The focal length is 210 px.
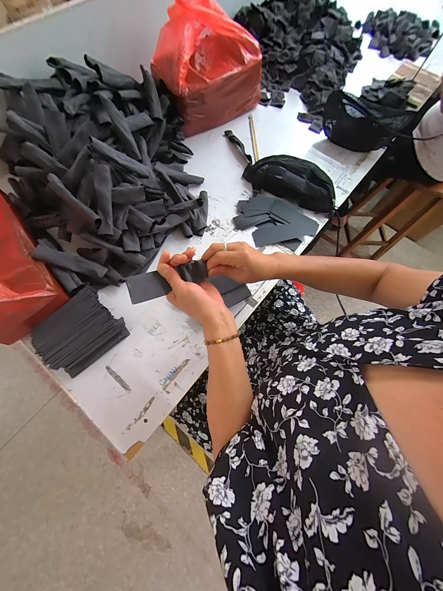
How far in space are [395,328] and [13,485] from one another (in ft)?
5.50

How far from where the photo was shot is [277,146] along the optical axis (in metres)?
0.88

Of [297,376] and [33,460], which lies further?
[33,460]

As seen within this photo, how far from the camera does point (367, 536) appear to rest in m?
0.14

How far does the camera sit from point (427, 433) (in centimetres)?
15.5

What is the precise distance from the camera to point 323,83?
2.712 ft

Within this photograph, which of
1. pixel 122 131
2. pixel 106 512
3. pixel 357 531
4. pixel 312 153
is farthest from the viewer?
pixel 106 512

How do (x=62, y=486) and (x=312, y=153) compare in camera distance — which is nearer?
(x=312, y=153)

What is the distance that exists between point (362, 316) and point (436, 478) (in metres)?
0.20

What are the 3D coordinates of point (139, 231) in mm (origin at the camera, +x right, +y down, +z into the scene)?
(-206, -161, 537)

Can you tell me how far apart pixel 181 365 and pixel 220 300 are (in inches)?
8.85

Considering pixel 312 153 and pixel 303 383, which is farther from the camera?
pixel 312 153

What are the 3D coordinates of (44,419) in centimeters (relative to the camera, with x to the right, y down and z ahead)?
(-90.4, 63.5, 109.1)

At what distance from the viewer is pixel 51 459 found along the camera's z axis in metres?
1.05

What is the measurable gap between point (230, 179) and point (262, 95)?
1.524 ft

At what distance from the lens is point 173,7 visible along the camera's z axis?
1.957 ft

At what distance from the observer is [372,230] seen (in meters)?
1.29

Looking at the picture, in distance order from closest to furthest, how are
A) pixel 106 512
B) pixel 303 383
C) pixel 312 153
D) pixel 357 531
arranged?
pixel 357 531
pixel 303 383
pixel 312 153
pixel 106 512

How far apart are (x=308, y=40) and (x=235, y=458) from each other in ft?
4.63

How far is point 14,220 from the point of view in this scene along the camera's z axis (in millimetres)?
507

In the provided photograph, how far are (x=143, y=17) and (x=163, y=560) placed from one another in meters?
2.10

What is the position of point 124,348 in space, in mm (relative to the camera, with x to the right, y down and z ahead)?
(-231, 125, 508)

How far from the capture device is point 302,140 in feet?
2.77
